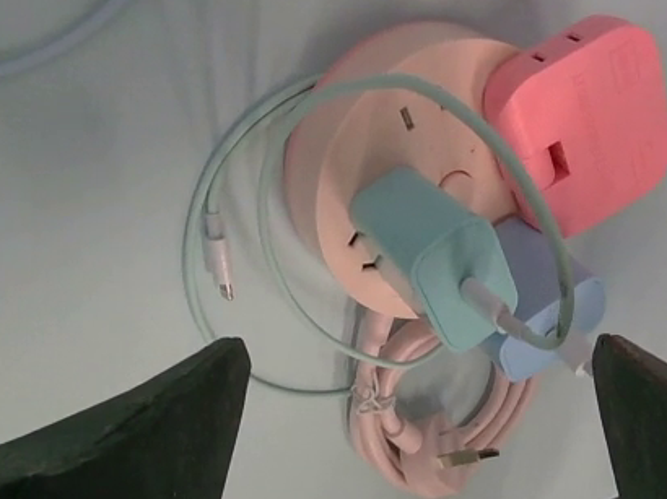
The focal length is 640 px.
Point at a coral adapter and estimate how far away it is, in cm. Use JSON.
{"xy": [584, 122], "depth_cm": 19.8}
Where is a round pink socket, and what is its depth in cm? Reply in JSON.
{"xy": [350, 155], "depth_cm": 19.4}
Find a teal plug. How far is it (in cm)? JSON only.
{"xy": [422, 259], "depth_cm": 16.9}
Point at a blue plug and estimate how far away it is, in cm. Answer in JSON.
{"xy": [544, 311], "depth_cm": 19.9}
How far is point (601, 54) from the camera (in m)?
0.190
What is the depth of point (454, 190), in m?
0.211
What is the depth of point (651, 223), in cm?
32.9
